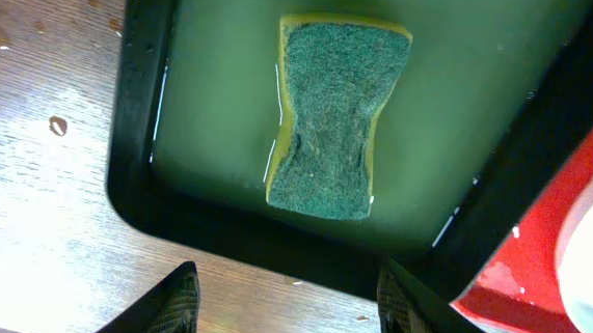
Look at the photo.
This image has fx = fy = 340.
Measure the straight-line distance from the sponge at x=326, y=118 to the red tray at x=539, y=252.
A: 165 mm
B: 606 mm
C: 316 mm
A
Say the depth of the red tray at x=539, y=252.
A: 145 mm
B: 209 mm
B
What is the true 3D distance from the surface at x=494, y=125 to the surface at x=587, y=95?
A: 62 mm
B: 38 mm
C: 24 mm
B
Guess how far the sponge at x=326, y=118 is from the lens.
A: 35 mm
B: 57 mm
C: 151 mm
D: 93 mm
C
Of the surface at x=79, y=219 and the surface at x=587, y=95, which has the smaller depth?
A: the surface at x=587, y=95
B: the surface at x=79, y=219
A
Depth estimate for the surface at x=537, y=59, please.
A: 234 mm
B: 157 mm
B
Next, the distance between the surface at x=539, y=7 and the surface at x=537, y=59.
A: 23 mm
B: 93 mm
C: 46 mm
A
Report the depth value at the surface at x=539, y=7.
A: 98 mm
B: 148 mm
B
